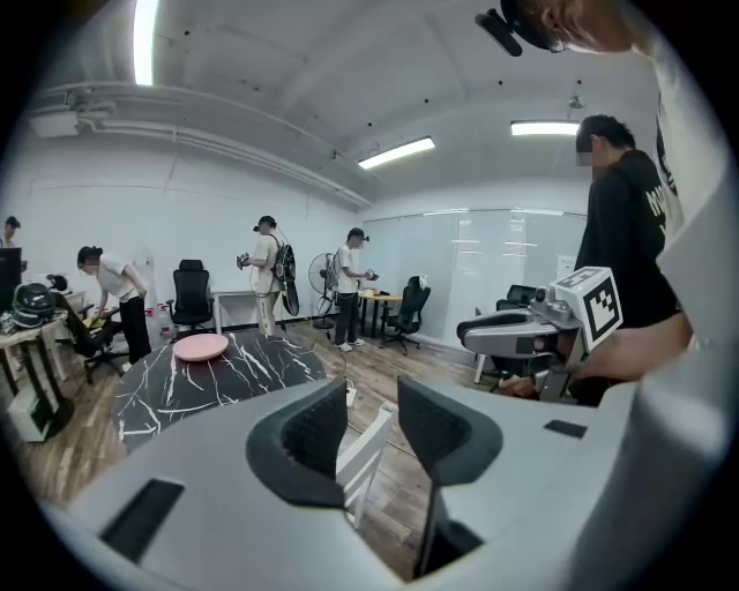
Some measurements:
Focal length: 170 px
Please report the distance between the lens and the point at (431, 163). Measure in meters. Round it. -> Somewhere near 2.81 m.
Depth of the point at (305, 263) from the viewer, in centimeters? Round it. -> It's about 321 cm away.
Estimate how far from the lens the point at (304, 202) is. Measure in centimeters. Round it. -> Roughly 296 cm.
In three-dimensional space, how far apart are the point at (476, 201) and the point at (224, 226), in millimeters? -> They're about 3985 mm apart.
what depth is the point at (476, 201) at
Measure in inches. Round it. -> I'd say 96 in.
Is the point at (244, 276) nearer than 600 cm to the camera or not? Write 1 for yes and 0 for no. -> 1
